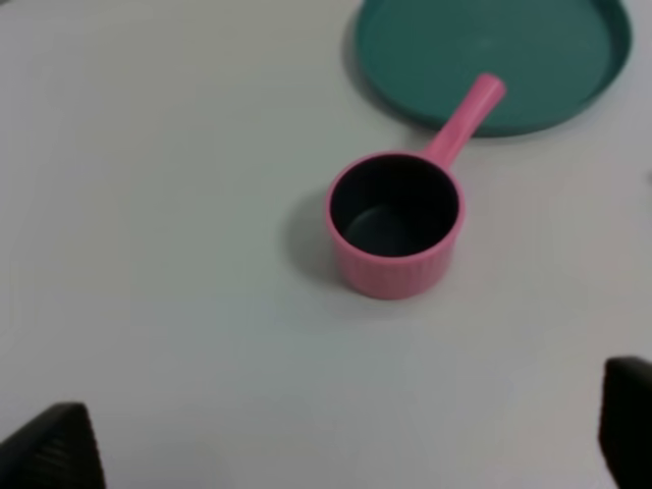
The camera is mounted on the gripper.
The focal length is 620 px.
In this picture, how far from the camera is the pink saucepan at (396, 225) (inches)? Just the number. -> 17.3
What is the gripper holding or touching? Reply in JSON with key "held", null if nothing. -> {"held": null}
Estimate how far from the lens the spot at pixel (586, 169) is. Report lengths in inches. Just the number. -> 18.7
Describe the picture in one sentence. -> A small pink saucepan with a black interior sits on a white surface, its handle reaching over the edge of a round green plate or tray, with dark gripper fingers at the lower corners.
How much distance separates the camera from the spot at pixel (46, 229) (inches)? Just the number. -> 19.1
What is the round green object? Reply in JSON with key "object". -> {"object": "plate or tray"}
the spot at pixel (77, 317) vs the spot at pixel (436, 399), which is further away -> spot at pixel (77, 317)
